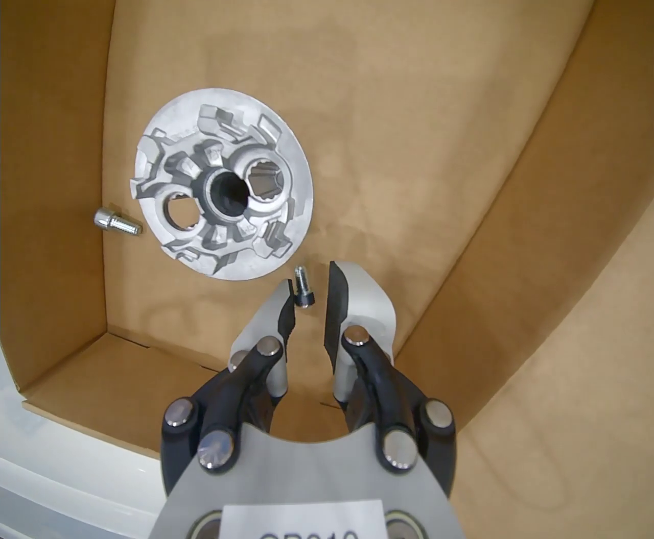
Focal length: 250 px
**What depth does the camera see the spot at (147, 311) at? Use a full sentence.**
From where the picture was taken, the spot at (147, 311) is about 16.6 cm away.

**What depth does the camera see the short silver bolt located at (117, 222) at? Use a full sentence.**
From where the picture was taken, the short silver bolt located at (117, 222) is about 13.5 cm away.

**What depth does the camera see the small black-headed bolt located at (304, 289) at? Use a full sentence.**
From where the picture was taken, the small black-headed bolt located at (304, 289) is about 11.9 cm away.

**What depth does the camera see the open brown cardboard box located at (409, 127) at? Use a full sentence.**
From where the picture was taken, the open brown cardboard box located at (409, 127) is about 11.5 cm away.

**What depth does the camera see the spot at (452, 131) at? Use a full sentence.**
From where the picture was taken, the spot at (452, 131) is about 11.4 cm away.

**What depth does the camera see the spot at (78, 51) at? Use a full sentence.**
From where the picture was taken, the spot at (78, 51) is about 9.1 cm away.

